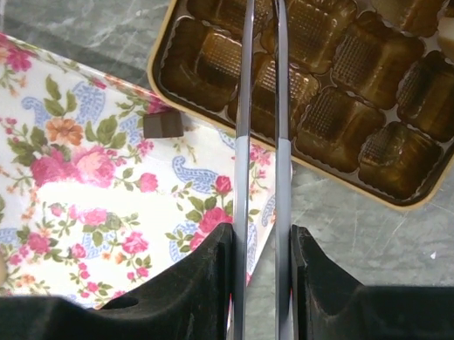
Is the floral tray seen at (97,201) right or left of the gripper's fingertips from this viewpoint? Left.
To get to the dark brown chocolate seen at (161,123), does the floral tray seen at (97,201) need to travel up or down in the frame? Up.
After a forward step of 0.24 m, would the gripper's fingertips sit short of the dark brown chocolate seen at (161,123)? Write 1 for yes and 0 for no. 0
